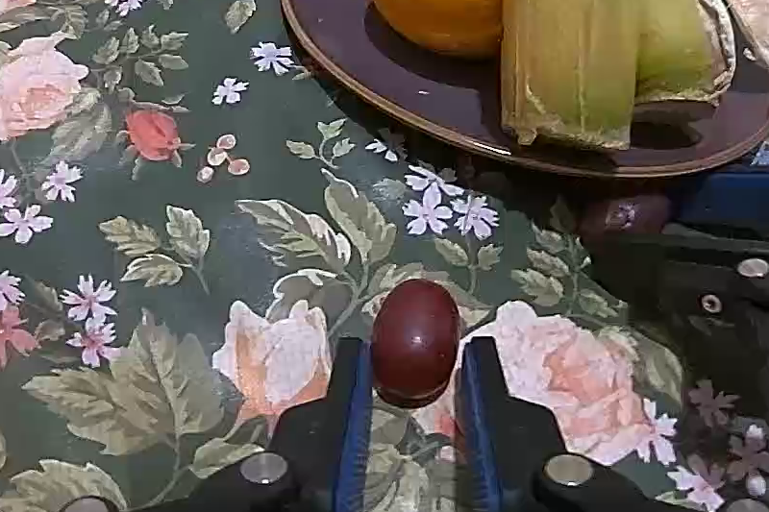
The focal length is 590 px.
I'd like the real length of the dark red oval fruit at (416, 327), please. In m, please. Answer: Probably 0.028 metres.
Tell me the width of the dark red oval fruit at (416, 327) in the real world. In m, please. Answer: It's about 0.018 metres across.
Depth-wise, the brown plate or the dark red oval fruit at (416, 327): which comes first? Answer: The dark red oval fruit.
